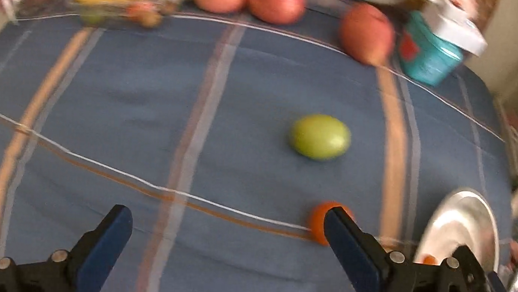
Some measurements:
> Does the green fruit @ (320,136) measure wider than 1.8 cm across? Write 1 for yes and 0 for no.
1
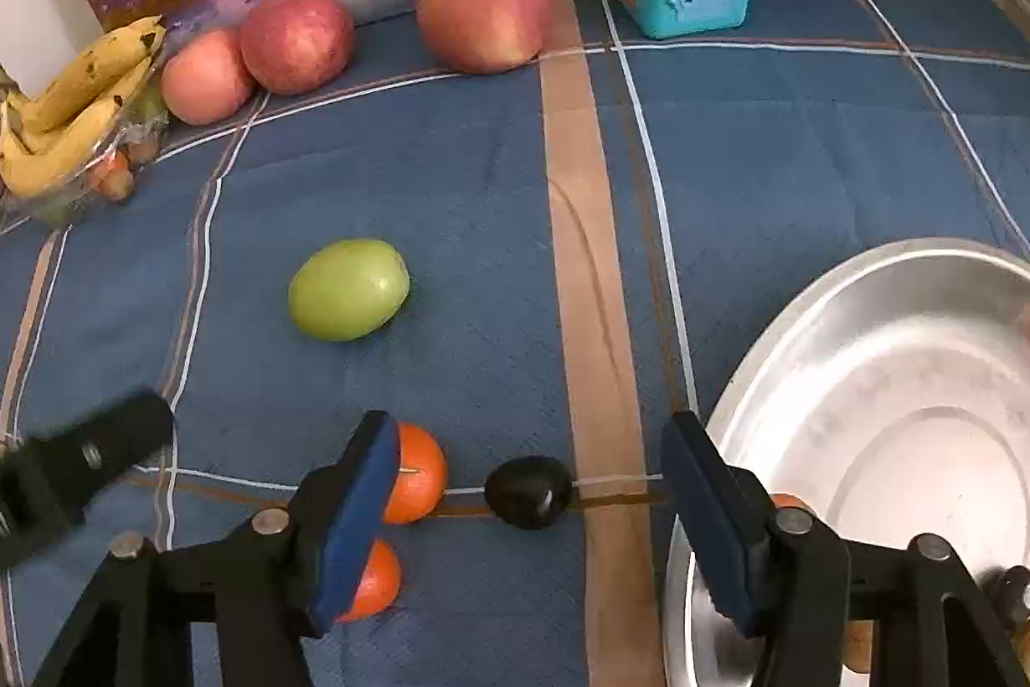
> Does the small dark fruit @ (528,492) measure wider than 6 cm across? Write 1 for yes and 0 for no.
0
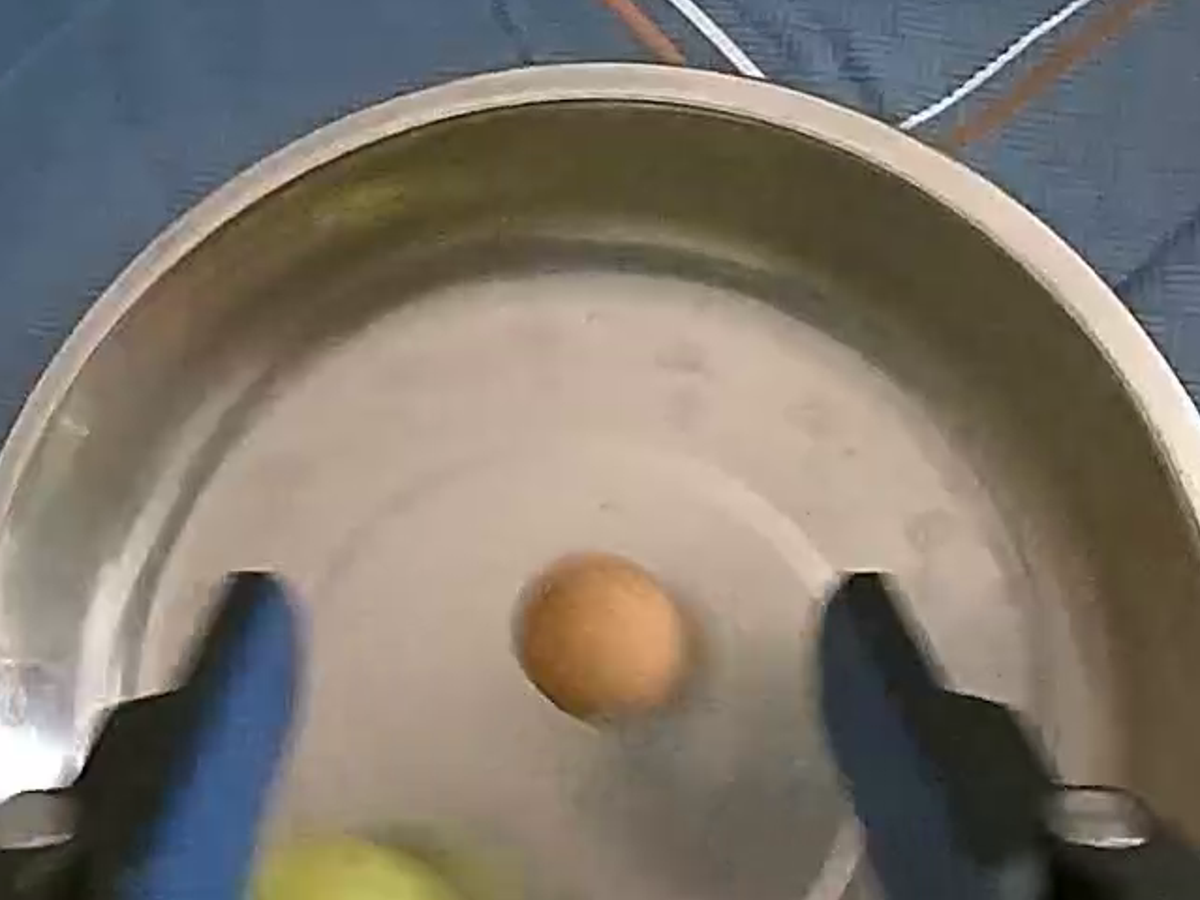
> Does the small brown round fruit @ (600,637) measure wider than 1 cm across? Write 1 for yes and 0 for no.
1
